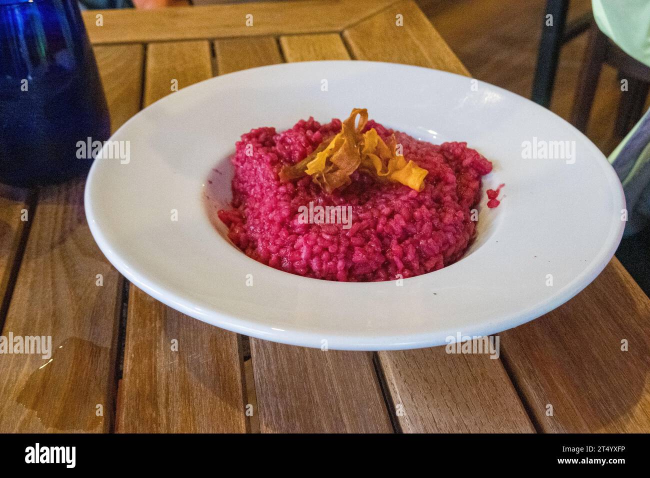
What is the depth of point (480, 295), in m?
0.309
